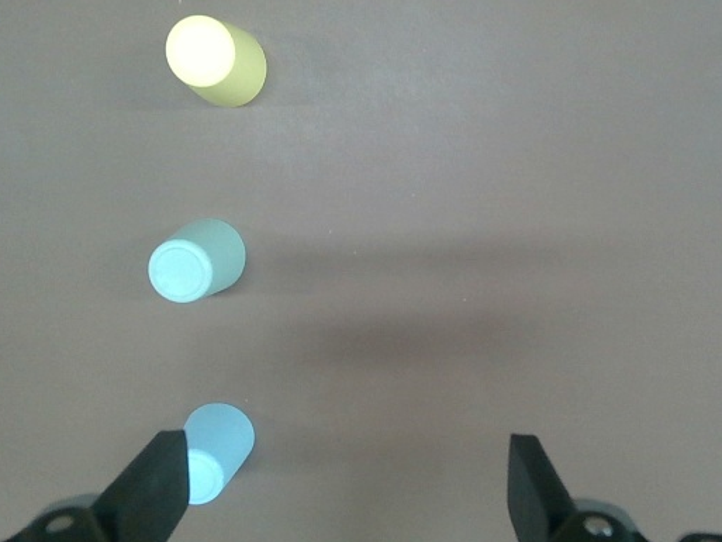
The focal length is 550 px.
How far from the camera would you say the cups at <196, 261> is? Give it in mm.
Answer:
Relative to the camera, the cups at <196, 261> sits at a depth of 478 mm.
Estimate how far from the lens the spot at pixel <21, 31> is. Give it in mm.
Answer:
Relative to the camera, the spot at pixel <21, 31> sits at a depth of 522 mm.
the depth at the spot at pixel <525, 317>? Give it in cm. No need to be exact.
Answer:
From where the picture was taken, the spot at pixel <525, 317> is about 56 cm away.
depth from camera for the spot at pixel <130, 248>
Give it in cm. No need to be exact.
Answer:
The camera sees the spot at pixel <130, 248> at a depth of 56 cm.
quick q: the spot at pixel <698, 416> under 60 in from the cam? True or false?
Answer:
true
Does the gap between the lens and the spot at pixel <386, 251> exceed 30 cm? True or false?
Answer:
true
